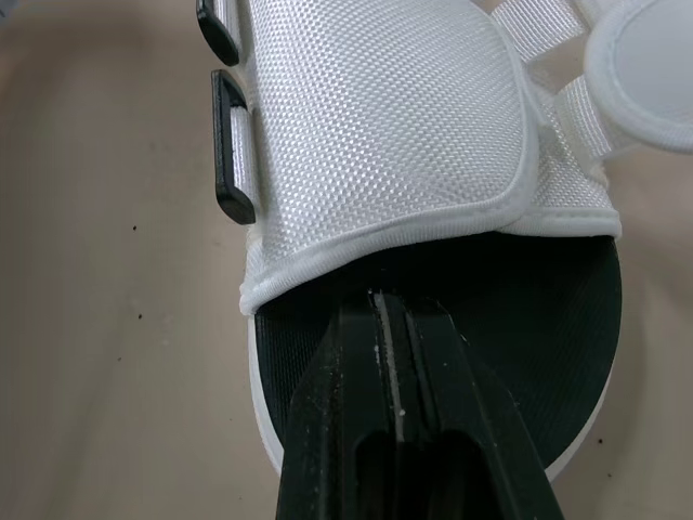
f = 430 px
the spot at pixel (574, 278) depth estimate:
10.1 cm
range to the spot at pixel (593, 477):
9.1 cm
farther of the spot at pixel (218, 239) and the spot at pixel (291, 369):
The spot at pixel (218, 239)
